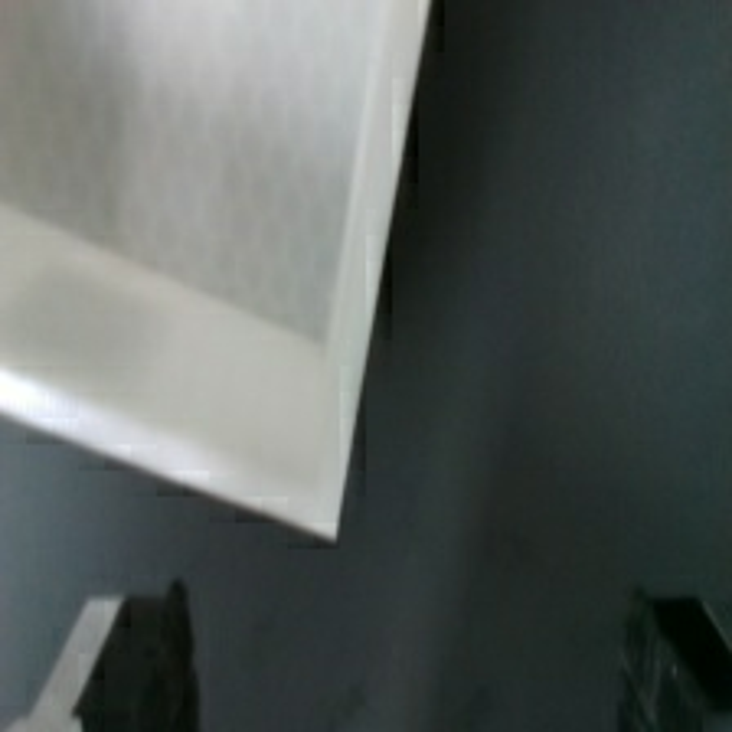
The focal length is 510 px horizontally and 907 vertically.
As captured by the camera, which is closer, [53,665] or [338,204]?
[338,204]

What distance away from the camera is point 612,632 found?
15.9 cm

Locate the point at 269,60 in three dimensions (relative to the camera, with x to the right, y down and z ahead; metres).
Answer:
(-0.023, -0.038, 0.117)

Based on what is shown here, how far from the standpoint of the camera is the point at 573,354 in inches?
5.44

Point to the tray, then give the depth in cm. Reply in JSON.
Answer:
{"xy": [197, 263], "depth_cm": 12.6}

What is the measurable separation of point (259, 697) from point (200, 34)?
0.354 feet

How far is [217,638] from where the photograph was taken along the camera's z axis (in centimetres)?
15.3

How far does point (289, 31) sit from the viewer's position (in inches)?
4.55

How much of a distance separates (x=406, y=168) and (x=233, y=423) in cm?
5.5

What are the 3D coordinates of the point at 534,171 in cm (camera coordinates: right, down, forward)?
(4.0, -2.6, 12.7)

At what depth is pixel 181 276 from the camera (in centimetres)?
12.7

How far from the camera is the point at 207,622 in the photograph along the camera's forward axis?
15.1 centimetres

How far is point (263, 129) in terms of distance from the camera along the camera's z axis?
4.73 inches

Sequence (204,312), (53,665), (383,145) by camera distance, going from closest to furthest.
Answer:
(383,145) → (204,312) → (53,665)

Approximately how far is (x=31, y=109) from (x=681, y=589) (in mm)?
189

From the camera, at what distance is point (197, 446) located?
9.1 centimetres

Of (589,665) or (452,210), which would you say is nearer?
(452,210)

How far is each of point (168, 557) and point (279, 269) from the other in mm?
59
